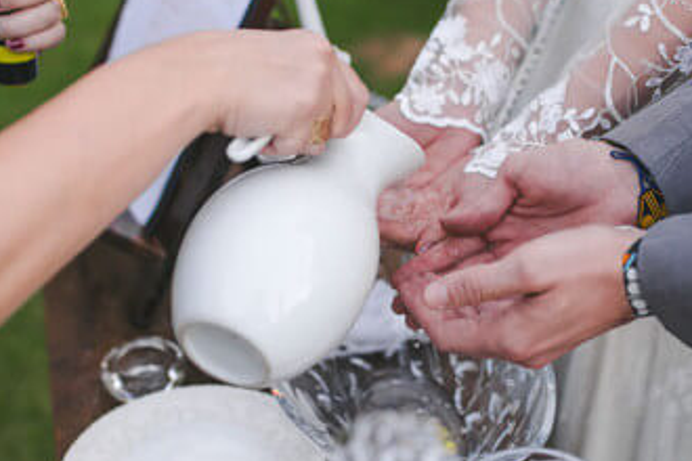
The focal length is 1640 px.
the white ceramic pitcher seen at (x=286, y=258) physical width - 13 cm
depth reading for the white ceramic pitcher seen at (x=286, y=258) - 117 cm
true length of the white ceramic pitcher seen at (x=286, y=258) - 22 cm
